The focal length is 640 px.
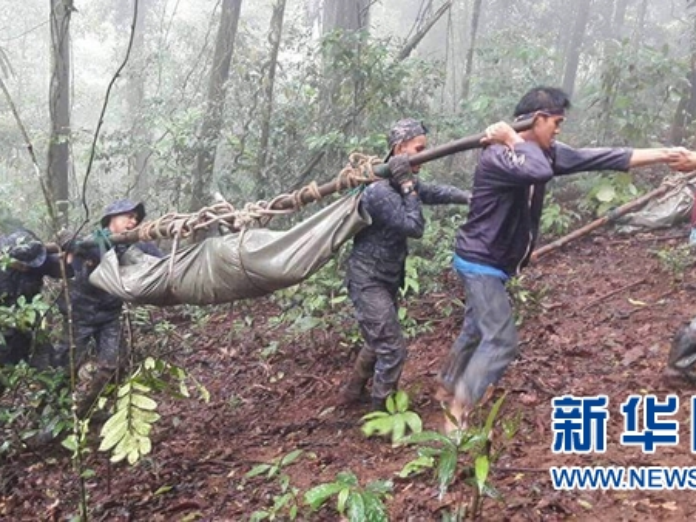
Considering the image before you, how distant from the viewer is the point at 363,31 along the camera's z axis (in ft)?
26.9

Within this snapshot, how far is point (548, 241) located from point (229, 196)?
4.43 meters

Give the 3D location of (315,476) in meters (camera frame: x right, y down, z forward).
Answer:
(-0.20, 1.34, 3.95)

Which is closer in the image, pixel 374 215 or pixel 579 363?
pixel 374 215

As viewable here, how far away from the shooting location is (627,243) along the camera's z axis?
297 inches

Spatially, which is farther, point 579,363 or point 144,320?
point 144,320

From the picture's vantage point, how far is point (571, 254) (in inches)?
299

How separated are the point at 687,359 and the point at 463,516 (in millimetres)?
2164

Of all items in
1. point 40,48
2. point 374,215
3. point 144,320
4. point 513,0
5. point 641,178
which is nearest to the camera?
point 374,215

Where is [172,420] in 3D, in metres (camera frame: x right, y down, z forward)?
(-1.50, 1.36, 5.38)

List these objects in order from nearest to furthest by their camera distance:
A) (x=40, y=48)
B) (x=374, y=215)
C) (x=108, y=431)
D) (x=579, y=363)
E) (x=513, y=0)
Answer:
(x=108, y=431) < (x=374, y=215) < (x=579, y=363) < (x=513, y=0) < (x=40, y=48)

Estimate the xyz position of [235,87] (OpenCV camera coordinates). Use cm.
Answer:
(-175, -269, 980)

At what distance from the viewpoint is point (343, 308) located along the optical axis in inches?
268

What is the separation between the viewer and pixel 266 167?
886 centimetres

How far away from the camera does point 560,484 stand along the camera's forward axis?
332 cm

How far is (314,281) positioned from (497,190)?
3.93 meters

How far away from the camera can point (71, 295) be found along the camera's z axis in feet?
18.6

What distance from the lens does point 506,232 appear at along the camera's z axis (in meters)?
3.91

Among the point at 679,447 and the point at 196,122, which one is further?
the point at 196,122

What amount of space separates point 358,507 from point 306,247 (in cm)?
191

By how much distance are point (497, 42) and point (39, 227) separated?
27.8 feet

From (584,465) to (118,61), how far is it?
825 inches

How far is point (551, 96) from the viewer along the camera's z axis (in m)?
3.79
